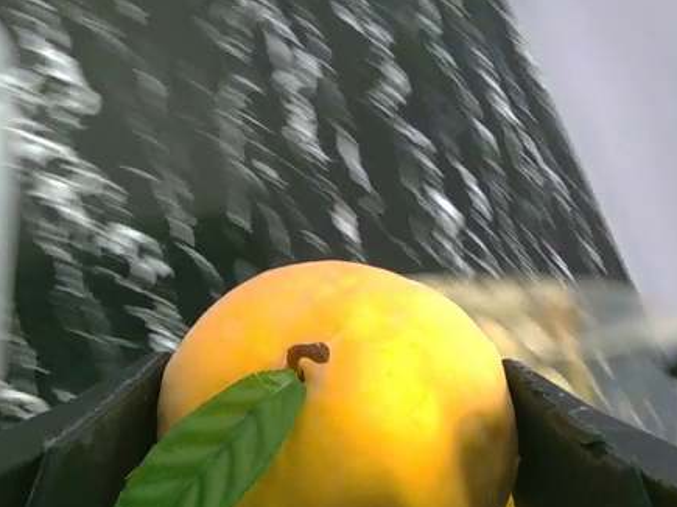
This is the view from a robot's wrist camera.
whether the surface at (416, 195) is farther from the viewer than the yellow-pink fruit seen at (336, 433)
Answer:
yes
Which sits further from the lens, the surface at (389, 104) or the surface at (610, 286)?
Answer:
the surface at (610, 286)
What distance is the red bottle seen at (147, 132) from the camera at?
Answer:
can't see any red bottle
